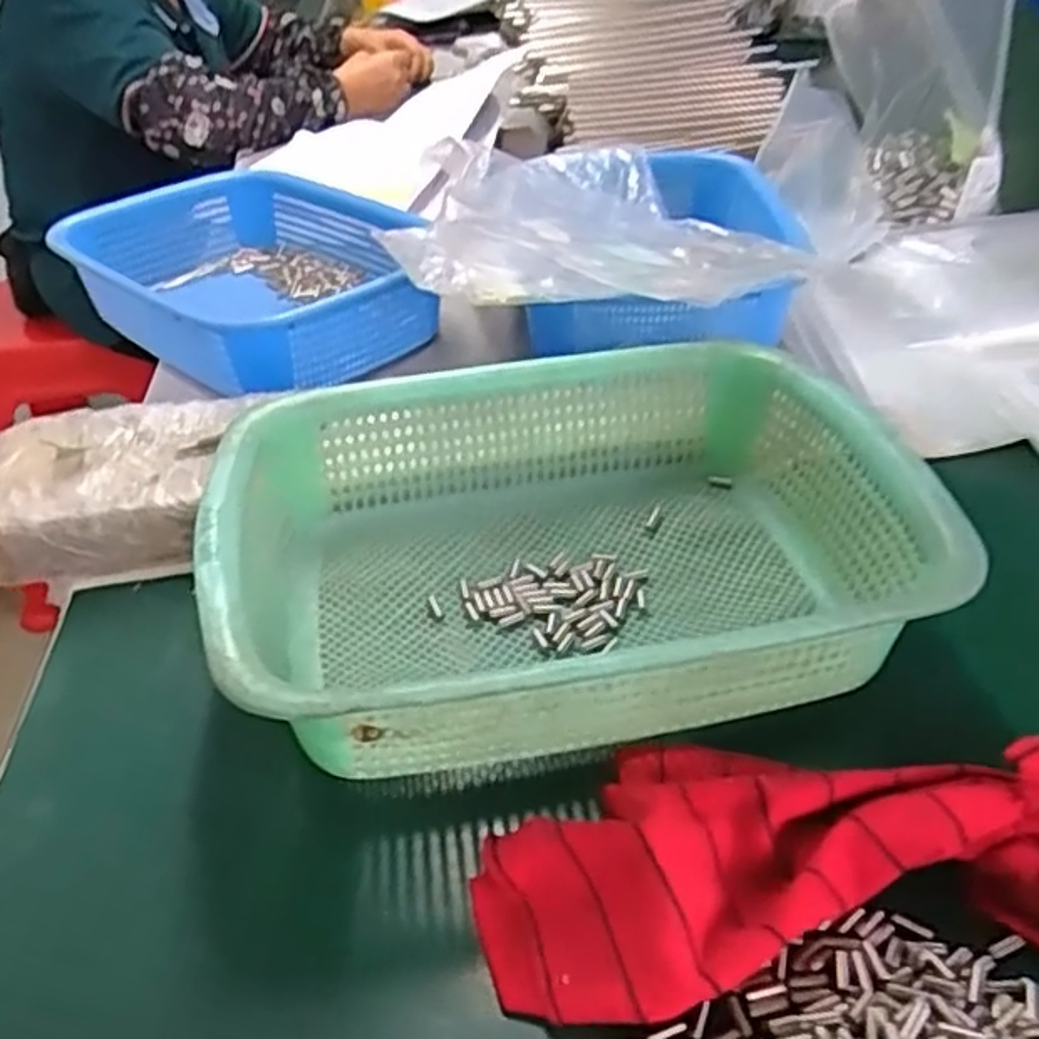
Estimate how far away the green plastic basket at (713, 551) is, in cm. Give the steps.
Edges: (199, 636), (974, 526)
Real size ≈ 35.5 cm
Size in pixels = √((974 − 199)² + (636 − 526)²) = 783 px
Focal length ≈ 940 px
Depth = focal length × real size / size in pixels = 940 × 35.5 / 783 = 42.6 cm
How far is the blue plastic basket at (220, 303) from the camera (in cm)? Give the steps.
Edges: (83, 286), (425, 224)
Real size ≈ 25.9 cm
Size in pixels = √((425 − 83)² + (286 − 224)²) = 348 px
Depth = focal length × real size / size in pixels = 940 × 25.9 / 348 = 70.0 cm
